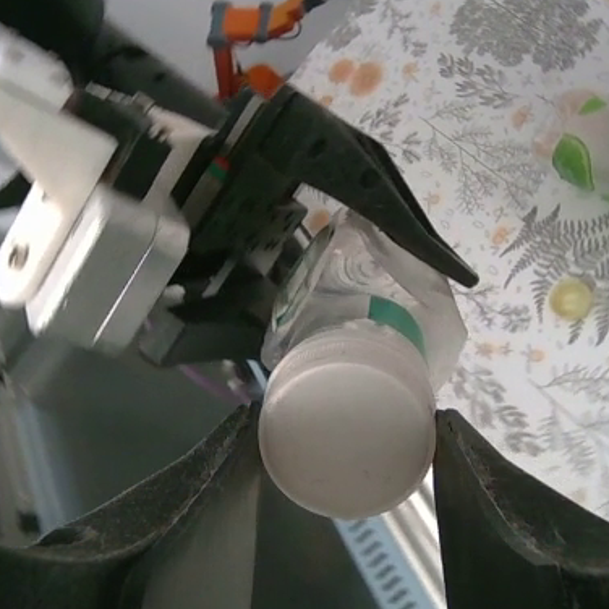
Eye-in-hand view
Would the white bottle cap @ <345, 421> need a longer hook than the loose yellowish cap @ <572, 295> to pull it in to the camera? No
Suppose the image is mirrored top-to-bottom; is the white bottle cap @ <345, 421> then positioned lower in it than the loose yellowish cap @ <572, 295>? No
Measuring horizontal pixel position from the image's left edge, is the loose yellowish cap @ <572, 295> nearer to that edge than the white bottle cap @ <345, 421>? No
If a zoomed-in crop is centered on the loose yellowish cap @ <572, 295> and I want it on the white bottle cap @ <345, 421> instead, which way do I slide the crop, left or right? Left
Suppose a depth-based mist overlay is applied to the picture. Which of the white bottle cap @ <345, 421> or the loose yellowish cap @ <572, 295> would be hidden less by the mist? The white bottle cap
Compared with the loose yellowish cap @ <572, 295>, does the white bottle cap @ <345, 421> have more room between it and the photo's top edge? Yes
